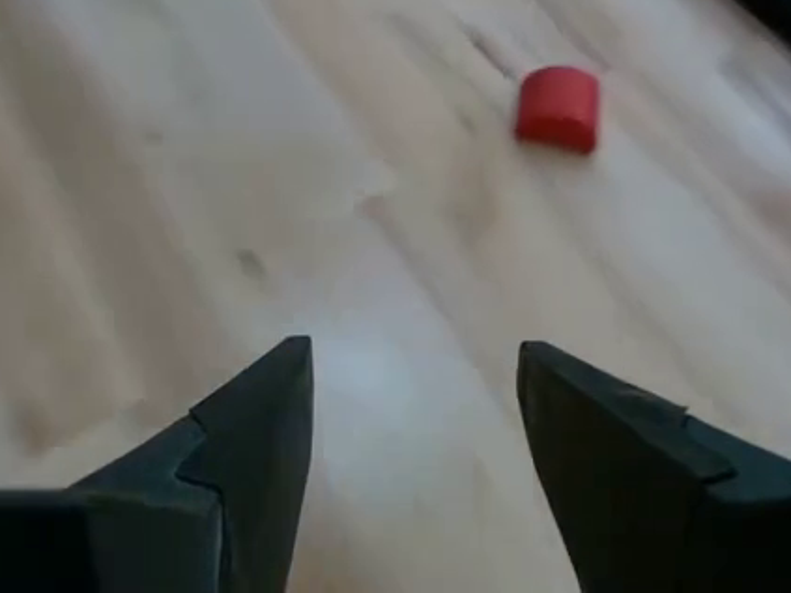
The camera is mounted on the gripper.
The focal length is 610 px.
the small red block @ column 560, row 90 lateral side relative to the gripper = right
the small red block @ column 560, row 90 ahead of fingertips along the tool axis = 18.9 cm
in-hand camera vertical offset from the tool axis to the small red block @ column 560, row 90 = up 3.0 cm
